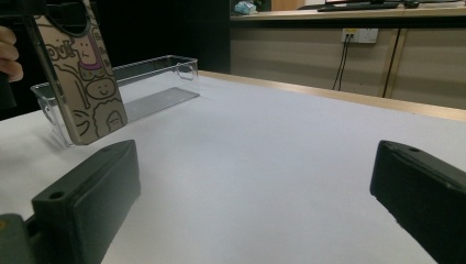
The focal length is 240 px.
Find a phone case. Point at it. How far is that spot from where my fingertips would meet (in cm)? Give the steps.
Where the fingertips would meet: at (251, 150), depth ~ 11.2 cm
Phone case: at (73, 56), depth ~ 22.3 cm
Ahead = object depth - fingertip depth = 22.3 - 11.2 = 11.1 cm
Right of the fingertips ~ -15.9 cm
Down from the fingertips ~ -8.0 cm
Straight-line distance = sqrt(ahead**2 + right**2 + down**2) = sqrt(11.1**2 + (-15.9)**2 + (-8.0)**2) = 21.0 cm
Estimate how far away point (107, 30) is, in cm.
94.0
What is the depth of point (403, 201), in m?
0.078
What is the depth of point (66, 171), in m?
0.288
